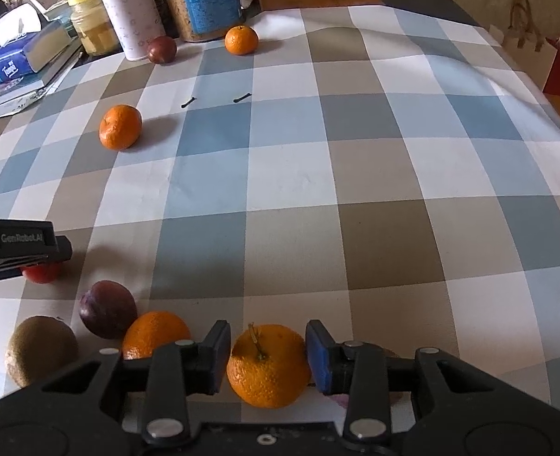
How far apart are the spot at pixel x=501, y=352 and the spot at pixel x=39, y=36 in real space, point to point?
approximately 68.9 cm

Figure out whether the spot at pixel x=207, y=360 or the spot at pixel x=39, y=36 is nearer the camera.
the spot at pixel x=207, y=360

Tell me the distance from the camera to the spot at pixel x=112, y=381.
approximately 7.0 cm

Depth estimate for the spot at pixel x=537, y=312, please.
approximately 17.6 cm

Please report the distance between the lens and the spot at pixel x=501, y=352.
approximately 16.7 cm

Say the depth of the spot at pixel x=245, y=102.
approximately 31.0 cm

